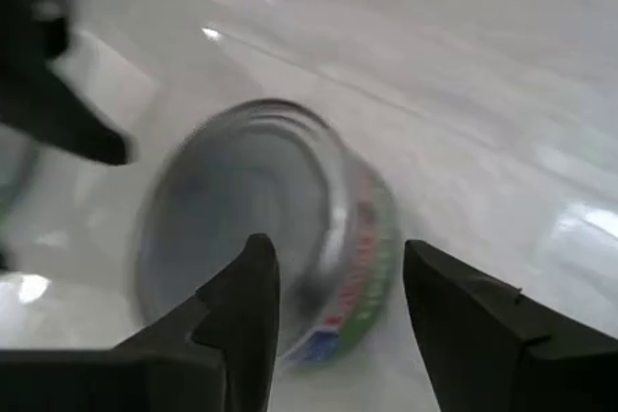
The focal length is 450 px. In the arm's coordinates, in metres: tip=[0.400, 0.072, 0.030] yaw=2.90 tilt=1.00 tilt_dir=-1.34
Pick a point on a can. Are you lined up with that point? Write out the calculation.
Can: pixel (264, 175)
Going straight down, the gripper lands at: (356, 262)
Offset right in the picture ≈ -0.024 m
Offset up in the picture ≈ 0.028 m
Picture right, in the arm's axes = (cos(yaw), sin(yaw)) = (cos(2.90), sin(2.90)) = (-0.971, 0.239)
Picture up, in the arm's axes = (-sin(yaw), cos(yaw)) = (-0.239, -0.971)
Move = offset right × picture right + offset up × picture up = -0.024 × (-0.971, 0.239) + 0.028 × (-0.239, -0.971) = (0.017, -0.033) m
Target = tip + move = (0.400, 0.072) + (0.017, -0.033) = (0.417, 0.039) m
Length of the move = √(0.017² + (-0.033)²) = 0.037 m
Lined up (within 0.02 m)? 0.037 ≥ 0.02, so no
